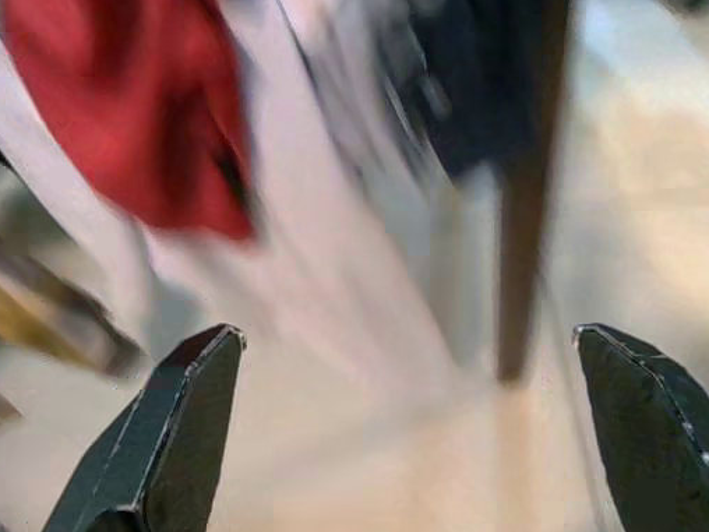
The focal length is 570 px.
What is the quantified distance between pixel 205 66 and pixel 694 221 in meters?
0.864

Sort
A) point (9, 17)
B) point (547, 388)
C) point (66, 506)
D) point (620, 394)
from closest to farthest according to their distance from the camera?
point (66, 506), point (620, 394), point (9, 17), point (547, 388)

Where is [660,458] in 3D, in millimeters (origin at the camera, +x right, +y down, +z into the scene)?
(44, 28, 80)

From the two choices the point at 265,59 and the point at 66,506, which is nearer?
the point at 66,506

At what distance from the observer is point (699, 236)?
0.866 metres

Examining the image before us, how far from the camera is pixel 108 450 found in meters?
0.075

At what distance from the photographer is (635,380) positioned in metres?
0.089

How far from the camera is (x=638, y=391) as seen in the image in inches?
3.47

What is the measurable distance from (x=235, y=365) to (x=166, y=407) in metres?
0.029

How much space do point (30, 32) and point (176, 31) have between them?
0.068 metres

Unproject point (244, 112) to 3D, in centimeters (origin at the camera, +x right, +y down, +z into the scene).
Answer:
(-5.4, -7.5, 28.4)

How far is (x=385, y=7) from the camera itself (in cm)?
24.5

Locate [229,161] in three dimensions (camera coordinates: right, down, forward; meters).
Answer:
(-0.067, -0.056, 0.311)

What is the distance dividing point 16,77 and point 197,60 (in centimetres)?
10.8

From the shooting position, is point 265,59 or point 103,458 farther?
point 265,59

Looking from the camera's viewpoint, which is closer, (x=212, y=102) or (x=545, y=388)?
(x=212, y=102)

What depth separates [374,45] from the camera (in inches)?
10.20

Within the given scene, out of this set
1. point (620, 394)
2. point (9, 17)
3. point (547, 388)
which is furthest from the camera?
point (547, 388)

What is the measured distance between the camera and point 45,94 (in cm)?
27.5

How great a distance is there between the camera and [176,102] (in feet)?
0.898

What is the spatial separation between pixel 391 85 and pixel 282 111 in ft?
0.180

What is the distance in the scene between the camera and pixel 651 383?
0.278ft
